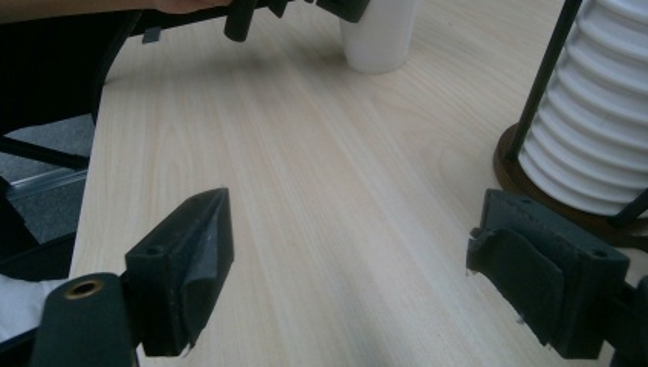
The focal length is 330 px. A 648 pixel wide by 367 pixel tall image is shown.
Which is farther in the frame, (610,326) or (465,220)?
(465,220)

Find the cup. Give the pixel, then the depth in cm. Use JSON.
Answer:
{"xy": [381, 35], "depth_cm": 29.2}

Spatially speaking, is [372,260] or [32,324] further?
[32,324]

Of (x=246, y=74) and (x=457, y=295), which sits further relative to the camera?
(x=246, y=74)

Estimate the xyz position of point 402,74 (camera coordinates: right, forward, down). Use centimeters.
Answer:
(7.7, 31.7, -10.6)

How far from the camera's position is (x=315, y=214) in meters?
0.212

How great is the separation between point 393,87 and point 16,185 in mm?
1355

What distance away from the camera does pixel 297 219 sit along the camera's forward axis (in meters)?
0.211

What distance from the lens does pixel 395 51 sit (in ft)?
1.009

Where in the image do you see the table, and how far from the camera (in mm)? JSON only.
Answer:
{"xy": [321, 190], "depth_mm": 226}

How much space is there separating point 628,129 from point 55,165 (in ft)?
4.785

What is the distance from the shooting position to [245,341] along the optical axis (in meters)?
0.162

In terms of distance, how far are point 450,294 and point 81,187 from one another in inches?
50.49

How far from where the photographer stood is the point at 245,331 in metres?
0.165

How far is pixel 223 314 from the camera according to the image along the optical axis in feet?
0.566

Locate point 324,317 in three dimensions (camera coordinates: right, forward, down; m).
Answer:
(0.001, 0.167, 0.067)

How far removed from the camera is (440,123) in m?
0.263

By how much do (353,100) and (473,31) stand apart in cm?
18.4

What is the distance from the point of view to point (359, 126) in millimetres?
269
